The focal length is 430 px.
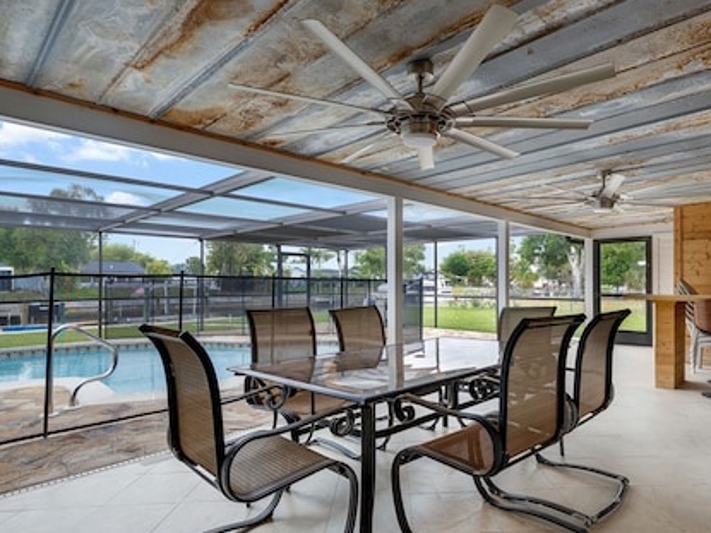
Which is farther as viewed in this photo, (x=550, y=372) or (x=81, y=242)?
(x=81, y=242)

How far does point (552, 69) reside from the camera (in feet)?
7.14

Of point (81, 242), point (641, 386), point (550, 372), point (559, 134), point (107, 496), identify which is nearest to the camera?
point (550, 372)

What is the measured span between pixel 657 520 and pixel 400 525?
127cm

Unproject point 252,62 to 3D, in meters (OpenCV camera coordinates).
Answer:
(-0.48, -1.01, 2.25)

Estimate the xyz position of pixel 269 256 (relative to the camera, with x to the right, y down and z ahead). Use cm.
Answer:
(-194, -23, 1075)

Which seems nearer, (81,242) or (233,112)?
(233,112)

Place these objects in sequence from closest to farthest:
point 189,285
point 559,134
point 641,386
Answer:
point 559,134 < point 641,386 < point 189,285

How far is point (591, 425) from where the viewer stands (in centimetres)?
328

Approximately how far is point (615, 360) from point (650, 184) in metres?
2.74

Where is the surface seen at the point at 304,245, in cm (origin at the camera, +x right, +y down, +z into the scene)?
(-112, -48, 1059)

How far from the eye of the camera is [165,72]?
242cm

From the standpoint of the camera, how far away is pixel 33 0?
1.88 meters

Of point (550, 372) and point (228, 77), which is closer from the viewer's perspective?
point (550, 372)

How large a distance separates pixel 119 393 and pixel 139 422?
5.30 ft

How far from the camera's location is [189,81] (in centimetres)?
250

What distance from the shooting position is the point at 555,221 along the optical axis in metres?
7.08

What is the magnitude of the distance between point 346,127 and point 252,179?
6.95 feet

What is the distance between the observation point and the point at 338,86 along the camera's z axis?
2462 mm

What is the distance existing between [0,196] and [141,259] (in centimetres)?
455

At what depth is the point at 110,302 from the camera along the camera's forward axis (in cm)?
599

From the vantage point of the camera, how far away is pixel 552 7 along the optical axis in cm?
170

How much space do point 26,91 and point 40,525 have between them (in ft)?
7.32
